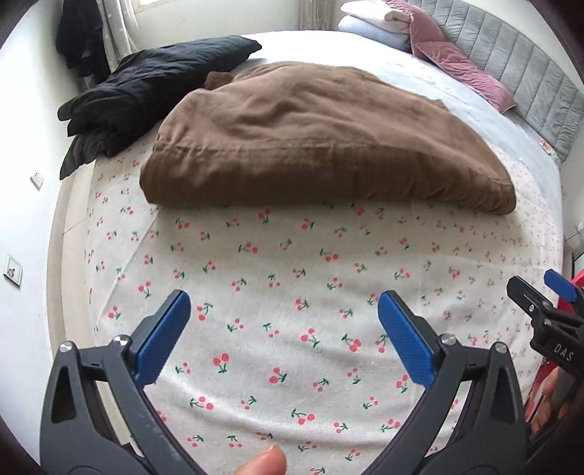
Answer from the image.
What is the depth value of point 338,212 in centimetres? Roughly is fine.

approx. 25 centimeters

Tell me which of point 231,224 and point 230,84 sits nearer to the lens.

point 231,224

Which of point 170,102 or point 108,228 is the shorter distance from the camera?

point 108,228

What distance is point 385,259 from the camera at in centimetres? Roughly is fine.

approx. 22 centimeters

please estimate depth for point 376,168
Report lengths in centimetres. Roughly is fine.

approx. 23 centimeters

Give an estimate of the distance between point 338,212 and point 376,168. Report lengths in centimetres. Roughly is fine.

approx. 7 centimeters

